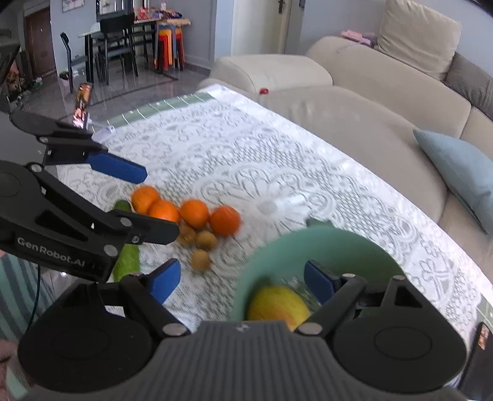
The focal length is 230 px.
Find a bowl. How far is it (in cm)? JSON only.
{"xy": [341, 251], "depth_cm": 24.8}
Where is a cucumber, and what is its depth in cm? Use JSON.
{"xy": [127, 263], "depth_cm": 24.4}
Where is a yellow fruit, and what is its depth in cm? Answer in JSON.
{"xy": [274, 302], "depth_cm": 20.4}
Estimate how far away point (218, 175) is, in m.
0.418
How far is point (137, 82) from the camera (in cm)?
216.5
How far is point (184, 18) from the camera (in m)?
1.964
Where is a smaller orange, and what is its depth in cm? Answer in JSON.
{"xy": [225, 220], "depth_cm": 30.5}
